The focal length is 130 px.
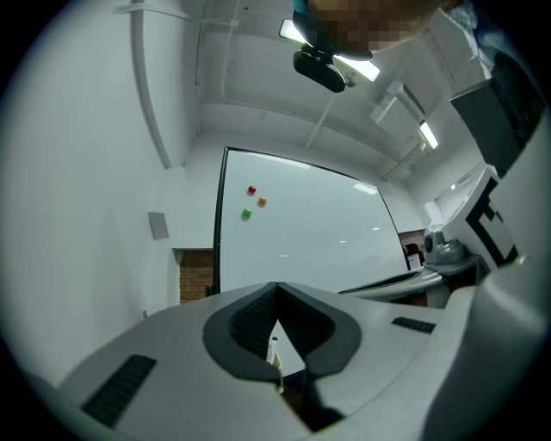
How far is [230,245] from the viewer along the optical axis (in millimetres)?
366

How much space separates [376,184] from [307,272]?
2907mm

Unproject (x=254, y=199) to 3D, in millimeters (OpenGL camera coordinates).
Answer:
(-78, 77, -463)

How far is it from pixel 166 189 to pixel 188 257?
62.9 centimetres

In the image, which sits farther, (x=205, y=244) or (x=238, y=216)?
(x=205, y=244)

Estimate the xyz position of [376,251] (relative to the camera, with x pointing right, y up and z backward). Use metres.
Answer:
(0.535, -0.167, -0.581)

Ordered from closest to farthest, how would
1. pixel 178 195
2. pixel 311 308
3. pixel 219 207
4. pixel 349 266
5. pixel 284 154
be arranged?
pixel 311 308 → pixel 219 207 → pixel 349 266 → pixel 178 195 → pixel 284 154

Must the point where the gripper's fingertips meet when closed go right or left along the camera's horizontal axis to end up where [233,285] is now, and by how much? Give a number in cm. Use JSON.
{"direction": "left", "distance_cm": 12.2}

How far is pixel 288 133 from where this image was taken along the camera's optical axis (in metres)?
1.778

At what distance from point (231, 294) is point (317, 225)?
0.473m

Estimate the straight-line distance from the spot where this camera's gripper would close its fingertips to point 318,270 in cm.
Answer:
36.3

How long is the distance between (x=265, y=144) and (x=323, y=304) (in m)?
2.039

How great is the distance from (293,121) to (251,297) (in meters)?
2.144

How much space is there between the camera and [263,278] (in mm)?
357

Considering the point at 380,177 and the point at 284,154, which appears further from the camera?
the point at 380,177

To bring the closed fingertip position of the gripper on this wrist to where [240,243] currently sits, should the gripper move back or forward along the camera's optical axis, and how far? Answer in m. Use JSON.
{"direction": "forward", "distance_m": 0.269}

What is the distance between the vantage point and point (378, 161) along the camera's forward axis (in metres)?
2.390

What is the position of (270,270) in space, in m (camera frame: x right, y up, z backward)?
(-0.016, -0.148, -0.375)

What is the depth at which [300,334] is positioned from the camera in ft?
0.227

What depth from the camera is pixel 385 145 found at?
83.12 inches

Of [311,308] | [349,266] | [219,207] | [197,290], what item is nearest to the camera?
[311,308]

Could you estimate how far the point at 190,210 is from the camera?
1055mm

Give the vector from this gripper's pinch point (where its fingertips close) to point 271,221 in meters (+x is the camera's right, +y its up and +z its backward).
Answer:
(-0.023, 0.049, -0.336)

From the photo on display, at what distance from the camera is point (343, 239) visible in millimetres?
530

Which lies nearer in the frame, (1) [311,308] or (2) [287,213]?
(1) [311,308]

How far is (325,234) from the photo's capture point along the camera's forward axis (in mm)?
502

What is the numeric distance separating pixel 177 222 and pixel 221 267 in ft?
3.150
